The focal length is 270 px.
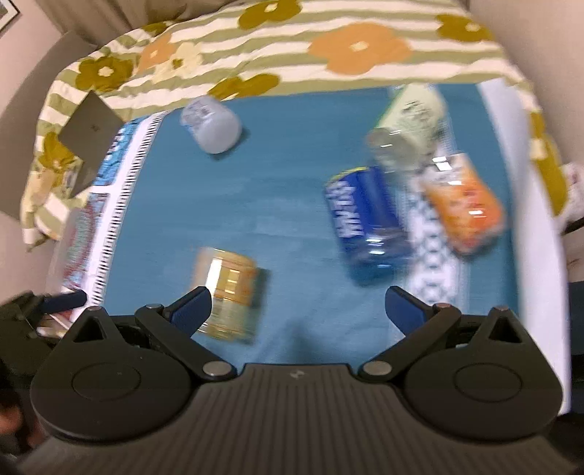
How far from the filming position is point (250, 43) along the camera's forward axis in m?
0.760

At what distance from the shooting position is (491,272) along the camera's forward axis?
0.711 ft

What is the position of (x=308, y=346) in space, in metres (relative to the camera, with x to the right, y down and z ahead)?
(0.012, 0.115, 0.239)

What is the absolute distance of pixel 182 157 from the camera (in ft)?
1.219

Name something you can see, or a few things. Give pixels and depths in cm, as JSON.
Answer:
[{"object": "orange cartoon cup", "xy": [464, 203], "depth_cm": 19.9}, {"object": "green-label cup", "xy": [407, 124], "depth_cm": 23.2}, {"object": "blue cup", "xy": [365, 223], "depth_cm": 20.8}]

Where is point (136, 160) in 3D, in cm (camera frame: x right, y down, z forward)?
(-27.4, -11.0, 40.3)

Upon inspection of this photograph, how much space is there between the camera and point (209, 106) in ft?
1.031

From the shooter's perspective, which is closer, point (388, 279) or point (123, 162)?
point (388, 279)

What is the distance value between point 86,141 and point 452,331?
94.0 cm

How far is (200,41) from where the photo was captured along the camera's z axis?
0.866 metres

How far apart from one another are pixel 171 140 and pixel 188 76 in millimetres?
577

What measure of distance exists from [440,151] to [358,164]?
10.0 centimetres

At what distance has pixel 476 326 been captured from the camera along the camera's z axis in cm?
7.5

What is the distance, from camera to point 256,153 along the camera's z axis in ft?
1.107

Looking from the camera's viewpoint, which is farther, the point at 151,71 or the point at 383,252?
the point at 151,71

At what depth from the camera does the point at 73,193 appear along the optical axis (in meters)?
0.711

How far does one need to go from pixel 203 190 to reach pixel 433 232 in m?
0.278

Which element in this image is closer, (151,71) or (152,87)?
(152,87)
